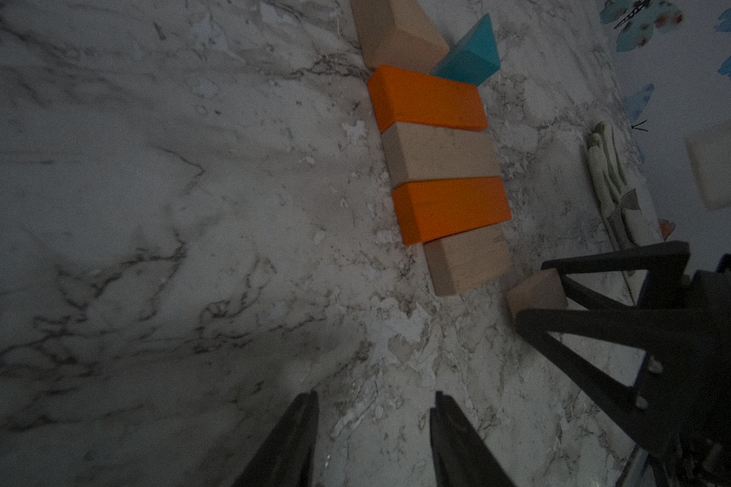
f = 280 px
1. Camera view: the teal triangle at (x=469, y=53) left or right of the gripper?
Should be right.
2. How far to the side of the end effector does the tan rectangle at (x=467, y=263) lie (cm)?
For the tan rectangle at (x=467, y=263): 5.4 cm right.
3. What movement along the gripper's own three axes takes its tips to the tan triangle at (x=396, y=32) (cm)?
1.3 cm right, 11.3 cm up and 10.4 cm forward in the hand's frame.
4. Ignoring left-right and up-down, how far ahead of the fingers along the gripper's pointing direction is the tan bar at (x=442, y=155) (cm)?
The tan bar at (x=442, y=155) is 10.0 cm ahead.
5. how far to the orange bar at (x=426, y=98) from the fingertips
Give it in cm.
14.7 cm away.
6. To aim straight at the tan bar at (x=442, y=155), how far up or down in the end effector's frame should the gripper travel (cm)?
Approximately 5.9 cm up.
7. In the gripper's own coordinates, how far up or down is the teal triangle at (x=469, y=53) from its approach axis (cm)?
Target offset 10.9 cm up.
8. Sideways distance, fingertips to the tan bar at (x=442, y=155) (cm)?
Something like 4.1 cm right.
